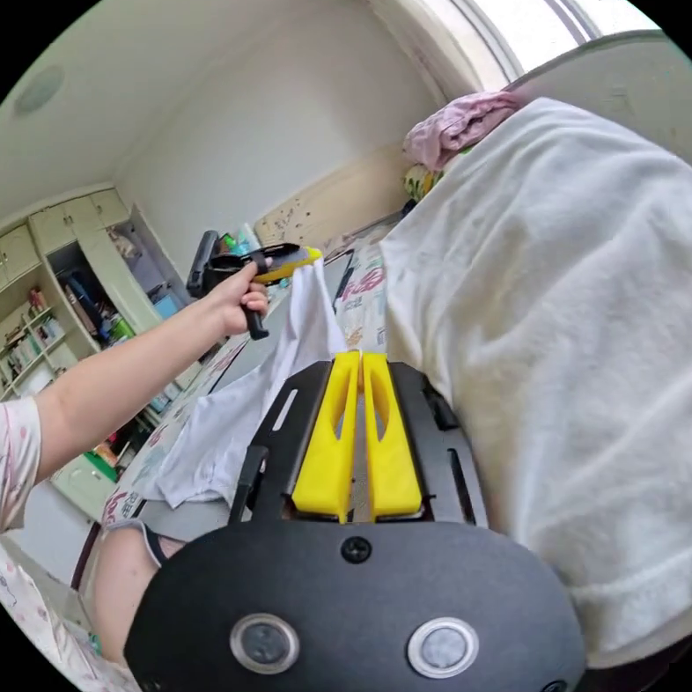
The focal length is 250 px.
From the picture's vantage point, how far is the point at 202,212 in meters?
2.176

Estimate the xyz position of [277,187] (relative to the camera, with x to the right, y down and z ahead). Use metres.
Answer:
(-0.630, -1.440, 1.988)

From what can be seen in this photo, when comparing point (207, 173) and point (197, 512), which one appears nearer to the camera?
point (197, 512)

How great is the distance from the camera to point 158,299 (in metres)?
2.564

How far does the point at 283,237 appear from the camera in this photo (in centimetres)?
220.9

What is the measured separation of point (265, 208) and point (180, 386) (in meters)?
2.098

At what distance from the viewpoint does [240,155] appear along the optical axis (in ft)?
6.051

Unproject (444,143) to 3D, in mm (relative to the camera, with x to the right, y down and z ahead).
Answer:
(408, -884, 835)

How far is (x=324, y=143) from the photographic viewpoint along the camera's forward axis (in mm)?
1736

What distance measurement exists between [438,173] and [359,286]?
690 millimetres

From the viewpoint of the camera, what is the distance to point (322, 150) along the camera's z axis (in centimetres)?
176.9

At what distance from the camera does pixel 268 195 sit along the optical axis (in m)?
2.039

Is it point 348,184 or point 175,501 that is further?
point 348,184

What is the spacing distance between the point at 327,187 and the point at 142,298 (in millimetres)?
2331

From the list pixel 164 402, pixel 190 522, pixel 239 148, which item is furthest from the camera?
pixel 164 402

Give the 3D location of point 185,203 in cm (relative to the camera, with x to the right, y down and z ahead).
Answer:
(-171.5, -152.0, 212.5)

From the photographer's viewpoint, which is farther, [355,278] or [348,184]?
[348,184]

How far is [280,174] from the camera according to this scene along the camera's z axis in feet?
6.313

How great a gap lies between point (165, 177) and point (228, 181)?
2.813 ft

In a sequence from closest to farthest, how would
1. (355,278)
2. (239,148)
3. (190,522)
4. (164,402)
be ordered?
1. (190,522)
2. (355,278)
3. (239,148)
4. (164,402)

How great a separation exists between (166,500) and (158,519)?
0.047 meters

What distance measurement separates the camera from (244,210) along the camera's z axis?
7.020ft

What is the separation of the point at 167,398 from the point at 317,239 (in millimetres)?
2344
